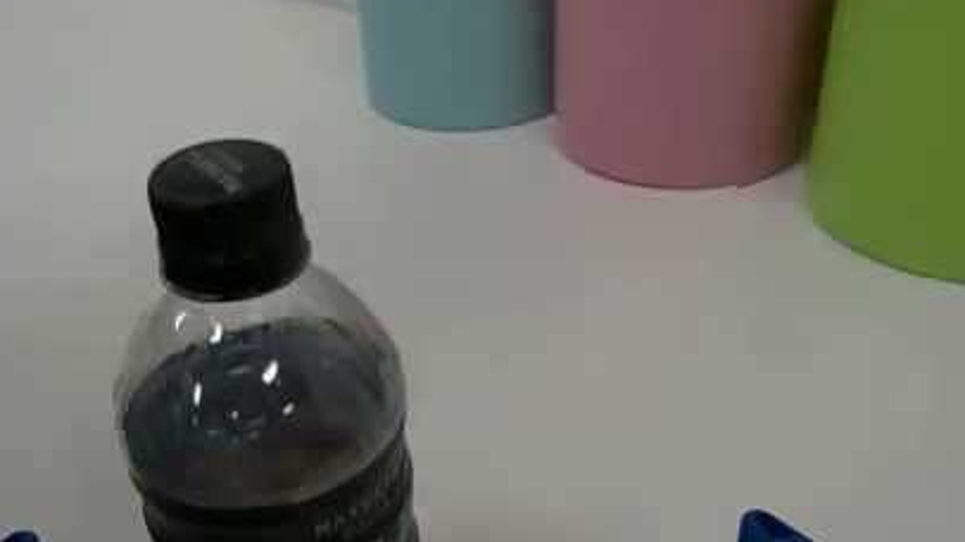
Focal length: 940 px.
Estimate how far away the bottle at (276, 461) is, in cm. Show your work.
Real size ≈ 6.5 cm
Opposite edges: (131, 476), (408, 449)
Size in the image = √((408 − 131)² + (476 − 449)²) = 278 px
Distance from the camera = focal length × real size / size in the image = 940 × 6.5 / 278 = 22.0 cm
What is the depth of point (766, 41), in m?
0.498
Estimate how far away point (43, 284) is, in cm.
51.1
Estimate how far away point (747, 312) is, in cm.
44.2
